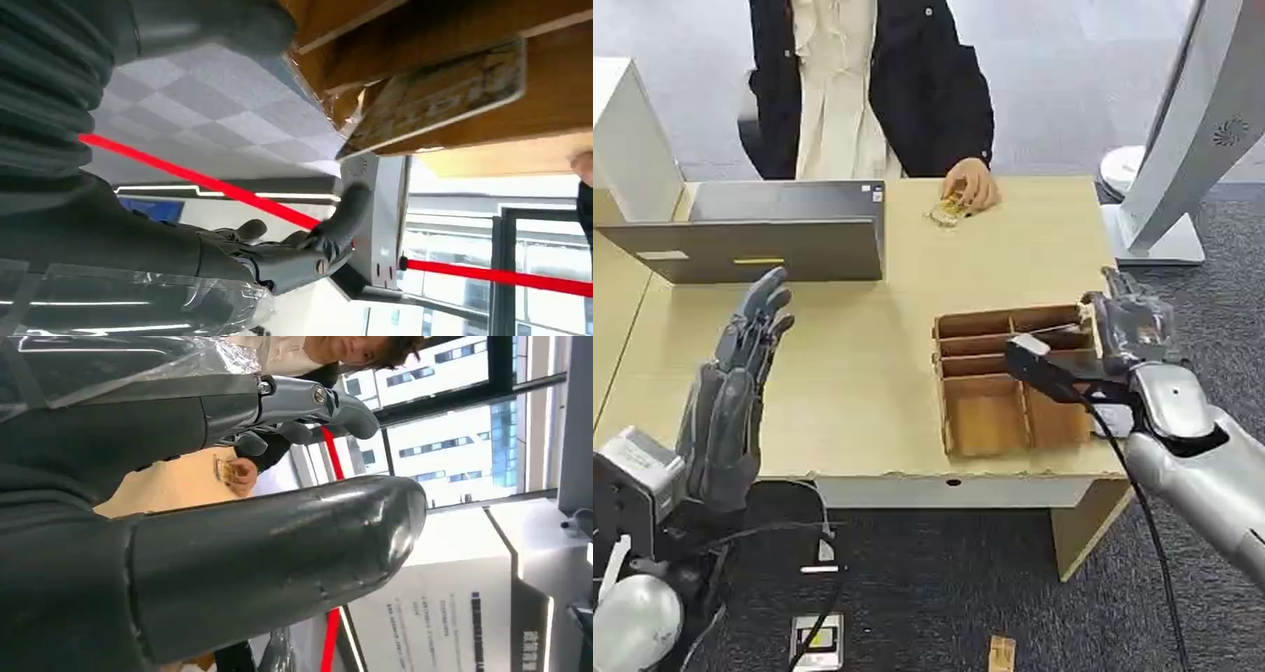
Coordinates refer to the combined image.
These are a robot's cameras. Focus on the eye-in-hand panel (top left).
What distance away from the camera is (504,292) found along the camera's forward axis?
9.084 feet

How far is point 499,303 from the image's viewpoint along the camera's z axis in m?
2.742

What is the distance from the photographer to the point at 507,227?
2991mm

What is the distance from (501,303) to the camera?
2740 mm

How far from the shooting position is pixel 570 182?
7.368ft

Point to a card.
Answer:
(433, 97)

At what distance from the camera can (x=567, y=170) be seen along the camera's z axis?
0.431 m
